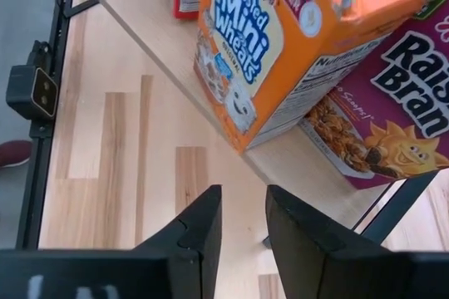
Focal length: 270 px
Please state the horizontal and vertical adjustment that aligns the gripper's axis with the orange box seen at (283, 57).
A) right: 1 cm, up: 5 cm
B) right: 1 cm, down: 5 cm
A
